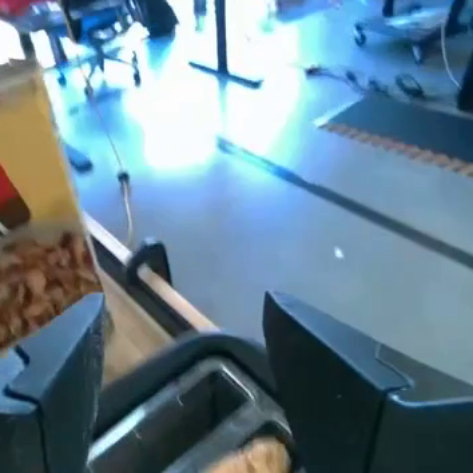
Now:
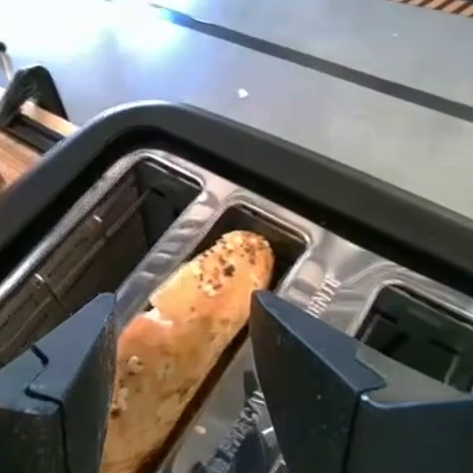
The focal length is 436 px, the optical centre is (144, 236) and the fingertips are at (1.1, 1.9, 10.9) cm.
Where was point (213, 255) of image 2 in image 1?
[245, 458]
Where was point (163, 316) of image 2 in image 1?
out of view
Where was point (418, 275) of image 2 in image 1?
out of view
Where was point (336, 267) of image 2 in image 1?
out of view
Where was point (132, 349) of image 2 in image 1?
out of view
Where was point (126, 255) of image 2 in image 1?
[195, 428]
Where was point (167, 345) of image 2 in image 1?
out of view
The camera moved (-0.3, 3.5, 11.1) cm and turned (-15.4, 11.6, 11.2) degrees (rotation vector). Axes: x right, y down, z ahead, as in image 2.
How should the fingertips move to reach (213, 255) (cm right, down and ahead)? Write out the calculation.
Match in image 1: (245, 458)
Lens distortion: too large to triangulate
Estimated depth ≈ 13.2 cm
Right of the camera = (x - centre x) * depth / focal length = (213 - 144) * 13.2 / 436 = 2.1 cm
Down from the camera = (y - centre y) * depth / focal length = (255 - 236) * 13.2 / 436 = 0.6 cm
Offset = (right, down, depth) - fingertips = (2.1, 0.6, 13.2) - (1.1, 1.9, 10.9) = (1.0, -1.3, 2.3) cm
Between the fingers? no
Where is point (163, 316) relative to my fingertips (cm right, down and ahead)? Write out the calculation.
Match in image 1: out of view, so can't triangulate
Estimated depth ≈ 11.8 cm
Right of the camera = (x - centre x) * depth / focal length = (163 - 144) * 11.8 / 436 = 0.5 cm
Down from the camera = (y - centre y) * depth / focal length = (316 - 236) * 11.8 / 436 = 2.2 cm
Offset = (right, down, depth) - fingertips = (0.5, 2.2, 11.8) - (1.1, 1.9, 10.9) = (-0.6, 0.3, 0.9) cm
Between the fingers? maybe
